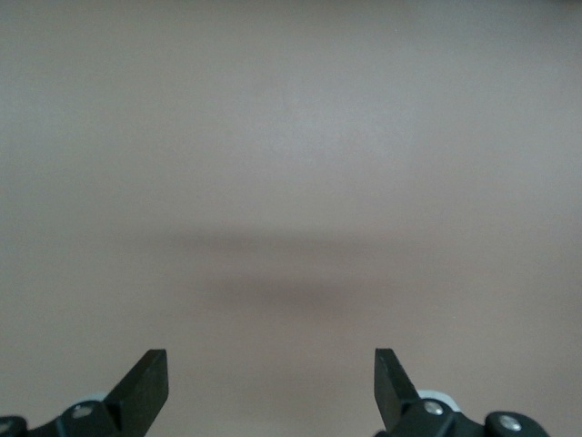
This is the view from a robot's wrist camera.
[request] Please report the distance between the lens and the point at (378, 38).
[reply] I'd estimate 51 cm.
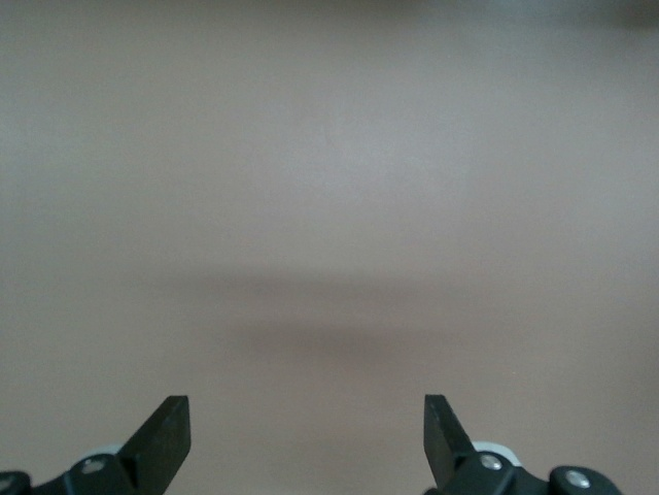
[request] Please report the distance between the lens and the point at (321, 305).
[reply] I'd estimate 56 cm.
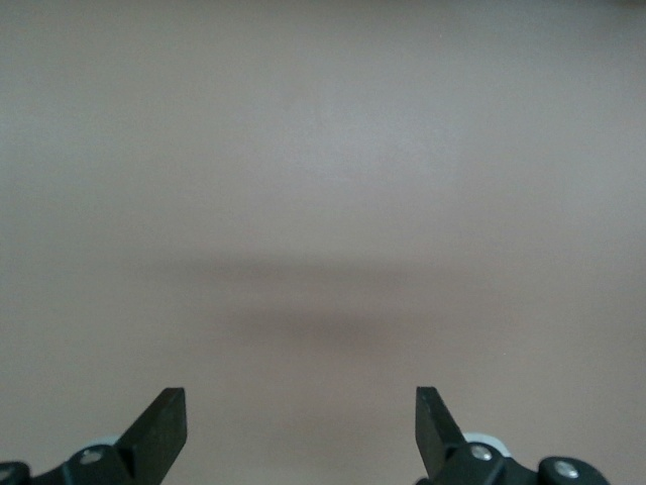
[request] Please report the distance between the lens and the point at (94, 16).
[reply] I'd estimate 51 cm.
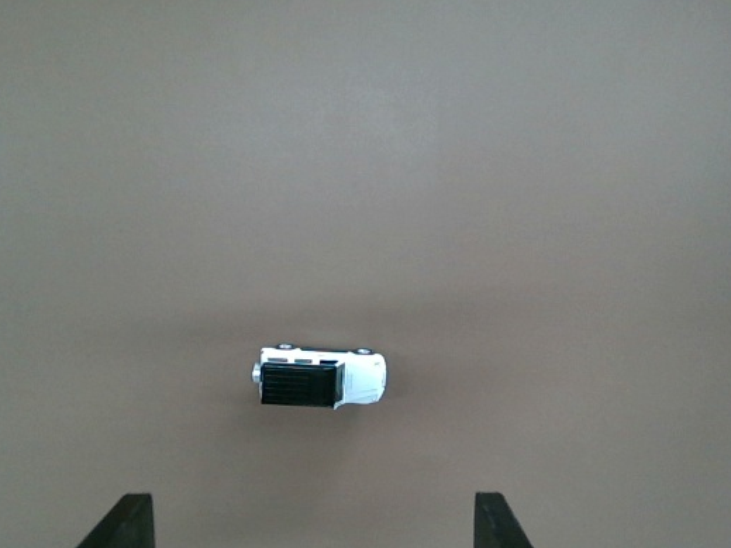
[request] Please report the distance between the lens and the point at (554, 441).
[reply] I'd estimate 59 cm.
